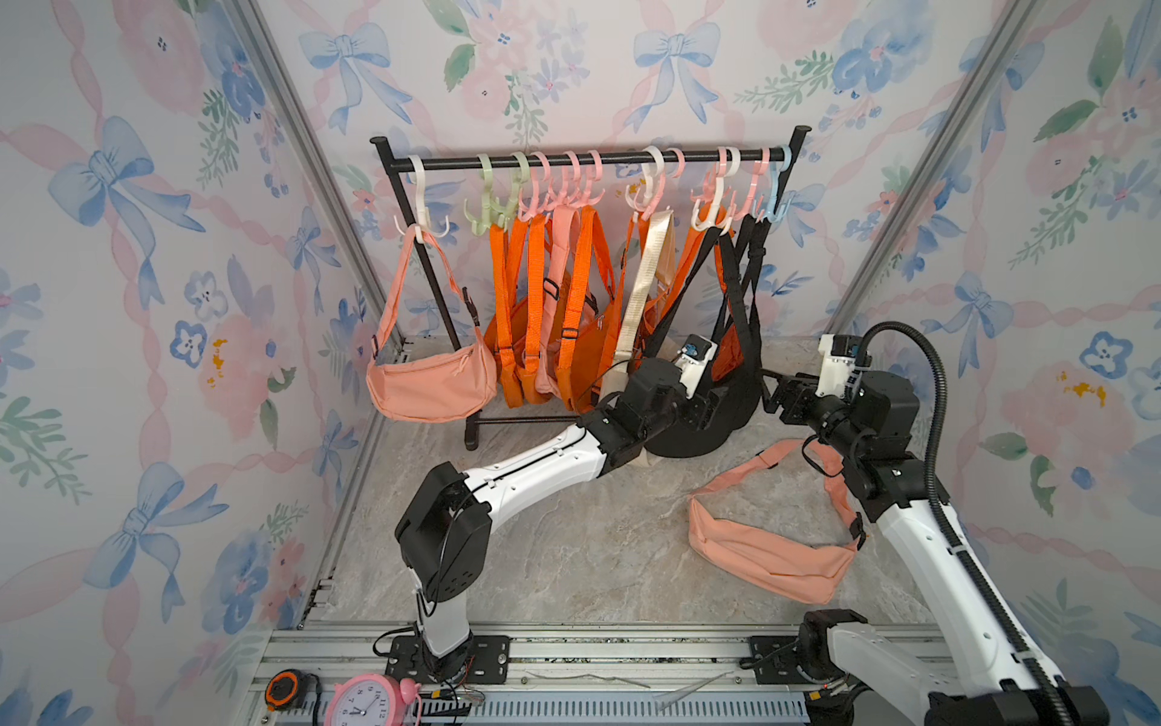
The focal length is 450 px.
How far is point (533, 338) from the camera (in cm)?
82.7
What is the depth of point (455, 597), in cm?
50.6
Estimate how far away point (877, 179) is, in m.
0.931
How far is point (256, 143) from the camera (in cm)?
74.7
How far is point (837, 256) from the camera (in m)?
1.074
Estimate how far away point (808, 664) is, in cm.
69.1
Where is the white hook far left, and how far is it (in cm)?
(424, 225), 73.2 cm
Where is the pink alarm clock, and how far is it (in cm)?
(373, 695), 70.4 cm
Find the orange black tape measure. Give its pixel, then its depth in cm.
(296, 688), 70.5 cm
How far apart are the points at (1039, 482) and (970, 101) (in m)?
0.649
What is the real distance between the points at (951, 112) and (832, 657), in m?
0.949
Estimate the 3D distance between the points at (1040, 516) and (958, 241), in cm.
49.6
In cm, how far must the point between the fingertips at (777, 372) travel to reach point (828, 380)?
10.6
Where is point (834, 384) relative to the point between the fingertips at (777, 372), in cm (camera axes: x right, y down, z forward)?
4.0, 2.0, -10.0
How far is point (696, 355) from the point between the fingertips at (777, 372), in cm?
18.2
